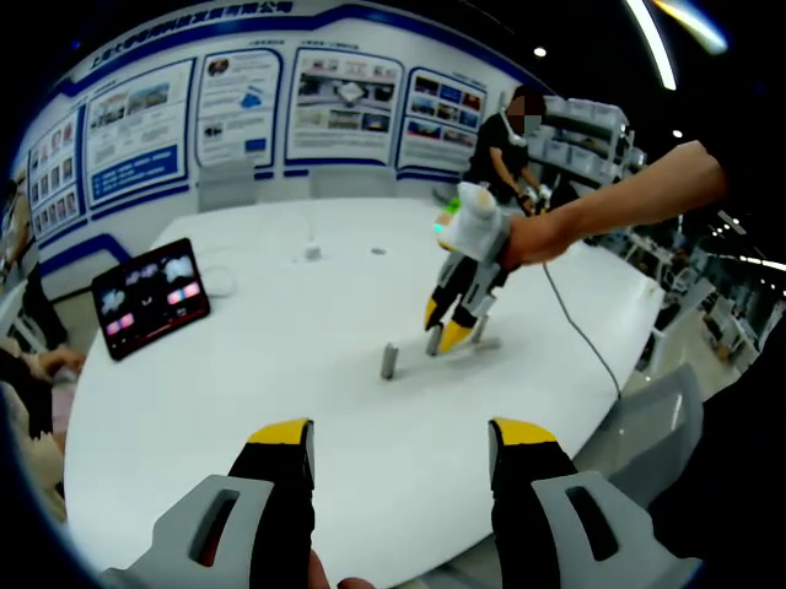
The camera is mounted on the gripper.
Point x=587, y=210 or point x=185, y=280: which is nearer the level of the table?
point x=185, y=280
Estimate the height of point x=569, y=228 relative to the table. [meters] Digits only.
0.226
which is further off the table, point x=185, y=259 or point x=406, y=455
point x=185, y=259
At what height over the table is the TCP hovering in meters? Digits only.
0.158
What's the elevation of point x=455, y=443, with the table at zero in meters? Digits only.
0.000
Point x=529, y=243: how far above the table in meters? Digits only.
0.195
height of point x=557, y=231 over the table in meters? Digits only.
0.218
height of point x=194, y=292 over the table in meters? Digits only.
0.040
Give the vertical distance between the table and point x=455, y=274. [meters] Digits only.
0.124
